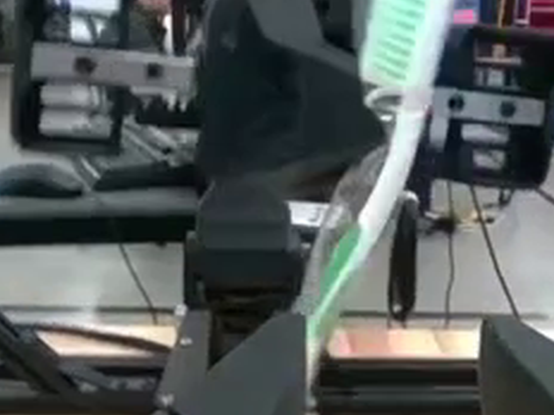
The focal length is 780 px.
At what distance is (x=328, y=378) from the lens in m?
0.627

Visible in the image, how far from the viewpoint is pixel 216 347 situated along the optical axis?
606mm

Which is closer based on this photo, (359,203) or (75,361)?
(359,203)

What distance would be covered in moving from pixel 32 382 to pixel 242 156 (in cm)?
42.6

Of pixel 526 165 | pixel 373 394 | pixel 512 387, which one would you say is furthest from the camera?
pixel 373 394

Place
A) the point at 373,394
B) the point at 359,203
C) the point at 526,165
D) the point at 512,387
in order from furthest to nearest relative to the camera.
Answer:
the point at 373,394
the point at 526,165
the point at 359,203
the point at 512,387

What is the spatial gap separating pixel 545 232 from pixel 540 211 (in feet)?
1.487

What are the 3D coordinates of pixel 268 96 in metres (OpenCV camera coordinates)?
(-0.002, -0.034, 0.235)

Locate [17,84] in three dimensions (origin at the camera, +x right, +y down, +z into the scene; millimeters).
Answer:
(-79, -38, 240)

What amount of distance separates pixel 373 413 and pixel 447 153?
1.224ft

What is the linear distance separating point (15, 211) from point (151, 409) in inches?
17.43

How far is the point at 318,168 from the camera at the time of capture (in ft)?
0.711

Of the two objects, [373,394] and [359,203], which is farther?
[373,394]

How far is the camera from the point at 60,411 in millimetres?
598

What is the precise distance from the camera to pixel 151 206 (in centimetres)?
98.6

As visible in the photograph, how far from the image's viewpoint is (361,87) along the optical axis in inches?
7.47

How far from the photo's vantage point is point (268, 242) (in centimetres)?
56.2

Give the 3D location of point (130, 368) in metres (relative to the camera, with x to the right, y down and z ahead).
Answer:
(-0.119, 0.132, 0.638)

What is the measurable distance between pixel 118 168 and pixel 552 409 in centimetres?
99.2

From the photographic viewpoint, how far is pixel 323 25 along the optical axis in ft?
0.820

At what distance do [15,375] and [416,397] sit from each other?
0.320m

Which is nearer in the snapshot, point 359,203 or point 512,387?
point 512,387

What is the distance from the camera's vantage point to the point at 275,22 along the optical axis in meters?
0.225
